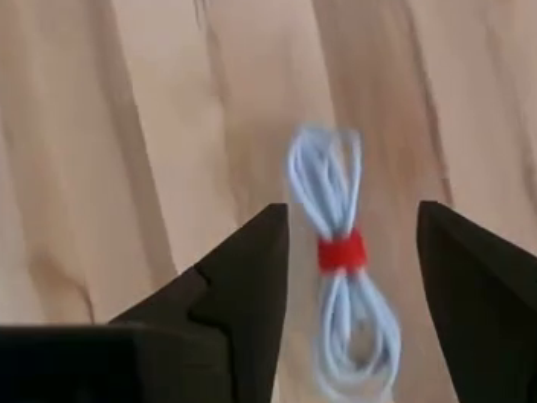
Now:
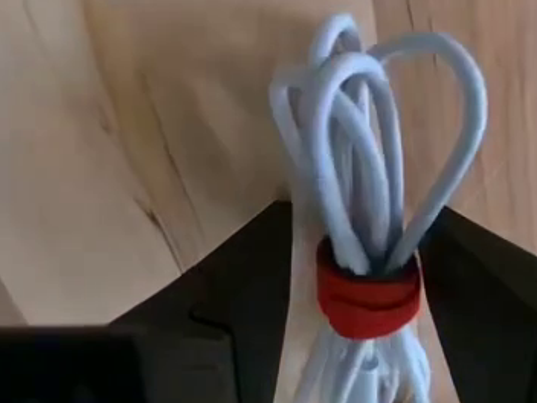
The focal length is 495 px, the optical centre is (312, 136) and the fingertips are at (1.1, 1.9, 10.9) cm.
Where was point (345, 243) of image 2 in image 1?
[318, 227]
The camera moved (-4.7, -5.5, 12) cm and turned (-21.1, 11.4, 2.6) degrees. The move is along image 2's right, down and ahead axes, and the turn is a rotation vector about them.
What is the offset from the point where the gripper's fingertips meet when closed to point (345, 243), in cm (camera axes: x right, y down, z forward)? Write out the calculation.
Match in image 1: (318, 227)
Lens distortion: small
With the camera's turn undone = (318, 227) rotated by (21.1, -11.4, -2.6) degrees = (217, 44)
Disparity in y = 44 - 243 = -199 px
Pixels from centre = 44 - 136 = -92 px
Depth = (focal length · move down - pixels from centre · move ahead) / disparity = (495 · (-5.5) - (-92) · 12) / (-199) = (-2722.5 - (-1104)) / (-199) = -1618.5 / (-199) = 8.1 cm
Right of the camera = (x - centre x) · depth / focal length = (345 - 312) · 8.1 / 495 = 0.5 cm
Down from the camera = (y - centre y) · depth / focal length = (243 - 136) · 8.1 / 495 = 1.8 cm
From the fingertips = (right, down, depth) - fingertips = (0.5, 1.8, 8.1) - (1.1, 1.9, 10.9) = (-0.6, -0.1, -2.8) cm
Between the fingers? maybe
